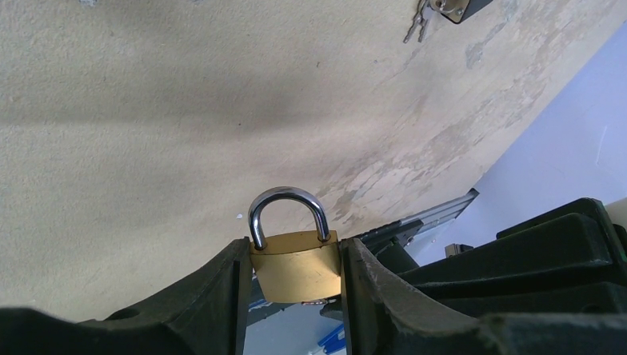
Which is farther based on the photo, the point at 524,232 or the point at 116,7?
the point at 524,232

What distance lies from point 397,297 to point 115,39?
4.90 inches

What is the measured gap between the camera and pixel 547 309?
132 millimetres

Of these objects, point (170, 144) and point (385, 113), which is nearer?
point (170, 144)

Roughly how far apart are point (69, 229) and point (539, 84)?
1.698ft

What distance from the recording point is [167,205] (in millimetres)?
196

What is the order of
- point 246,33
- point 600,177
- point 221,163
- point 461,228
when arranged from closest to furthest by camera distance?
point 246,33 → point 221,163 → point 600,177 → point 461,228

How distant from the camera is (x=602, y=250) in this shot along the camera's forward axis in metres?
0.130

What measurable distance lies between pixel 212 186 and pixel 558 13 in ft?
1.151

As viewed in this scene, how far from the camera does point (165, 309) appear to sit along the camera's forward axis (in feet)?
0.238

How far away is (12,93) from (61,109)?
1.5 centimetres

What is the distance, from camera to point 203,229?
23.3 centimetres

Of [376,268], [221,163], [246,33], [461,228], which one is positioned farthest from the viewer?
[461,228]

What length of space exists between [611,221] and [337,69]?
0.494 ft

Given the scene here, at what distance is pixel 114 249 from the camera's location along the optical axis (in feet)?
0.641

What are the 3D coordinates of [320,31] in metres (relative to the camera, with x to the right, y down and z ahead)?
(0.003, -0.072, 0.172)

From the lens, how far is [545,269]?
13.7 centimetres

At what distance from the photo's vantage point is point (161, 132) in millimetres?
159

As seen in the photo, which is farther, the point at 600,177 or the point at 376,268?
the point at 600,177

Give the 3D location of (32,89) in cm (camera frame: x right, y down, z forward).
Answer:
(-9.5, -3.0, 11.7)

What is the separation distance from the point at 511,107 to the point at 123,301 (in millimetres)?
472

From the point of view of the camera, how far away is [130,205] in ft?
0.589

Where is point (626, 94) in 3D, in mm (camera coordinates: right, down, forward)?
(460, -121, 498)
